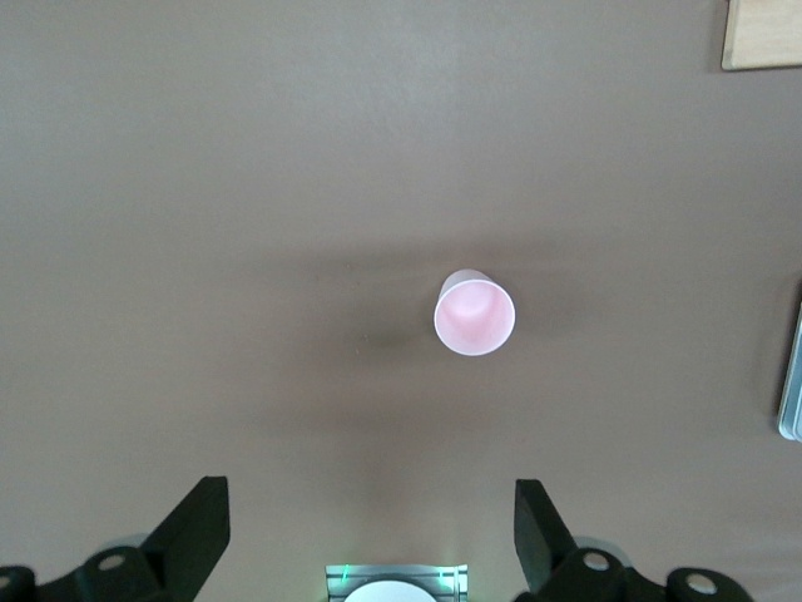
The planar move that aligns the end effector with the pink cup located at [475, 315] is 0.086 m right and 0.020 m up.
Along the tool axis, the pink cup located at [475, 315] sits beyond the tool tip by 0.369 m.
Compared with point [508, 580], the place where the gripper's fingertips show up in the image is higher.
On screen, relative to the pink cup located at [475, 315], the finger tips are lower.
